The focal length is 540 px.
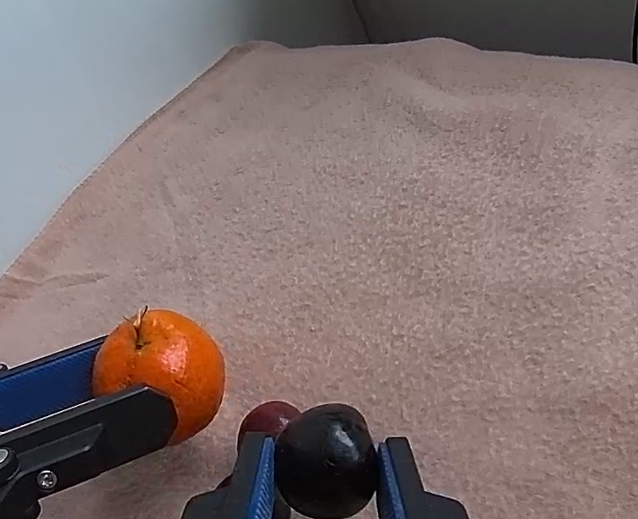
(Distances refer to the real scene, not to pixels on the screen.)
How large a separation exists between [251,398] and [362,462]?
75 mm

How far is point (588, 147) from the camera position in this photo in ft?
0.616

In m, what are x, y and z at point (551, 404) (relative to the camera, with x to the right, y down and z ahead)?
(0.064, 0.039, 0.135)

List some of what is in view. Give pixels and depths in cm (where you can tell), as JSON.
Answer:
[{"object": "tangerine", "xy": [175, 365], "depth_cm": 14.3}, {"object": "dark plum", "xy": [326, 472], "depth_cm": 11.0}, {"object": "reddish plum", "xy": [267, 417]}]

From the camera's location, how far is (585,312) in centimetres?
14.8

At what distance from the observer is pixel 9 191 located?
0.964ft

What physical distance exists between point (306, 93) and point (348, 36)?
219 mm

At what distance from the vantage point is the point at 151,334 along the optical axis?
0.147m

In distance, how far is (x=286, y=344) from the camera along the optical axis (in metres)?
0.189

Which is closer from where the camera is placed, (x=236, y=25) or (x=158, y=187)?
(x=158, y=187)

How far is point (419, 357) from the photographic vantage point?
0.163m

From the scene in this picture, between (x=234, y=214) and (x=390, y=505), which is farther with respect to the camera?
(x=234, y=214)

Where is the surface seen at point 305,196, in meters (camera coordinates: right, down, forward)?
(-0.006, -0.028, 0.238)

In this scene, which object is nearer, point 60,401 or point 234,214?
point 60,401

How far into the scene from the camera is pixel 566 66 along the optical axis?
227 millimetres

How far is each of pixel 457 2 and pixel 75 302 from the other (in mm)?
359

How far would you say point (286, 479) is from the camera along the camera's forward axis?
0.113 metres
